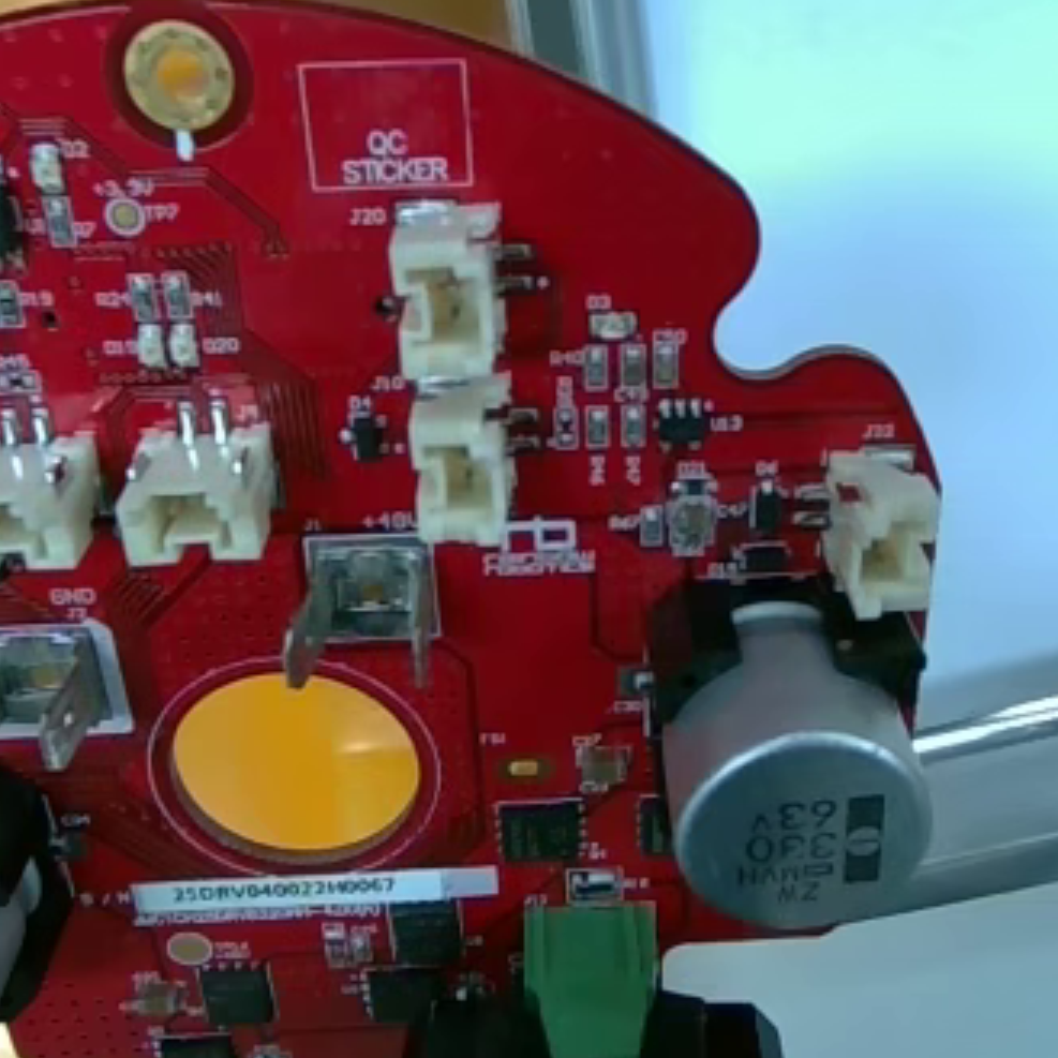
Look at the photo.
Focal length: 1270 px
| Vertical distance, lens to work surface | 9.0 in |
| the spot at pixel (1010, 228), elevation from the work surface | 0.0 in |
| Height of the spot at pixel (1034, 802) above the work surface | 1.0 in |
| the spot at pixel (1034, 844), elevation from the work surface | 1.3 in |
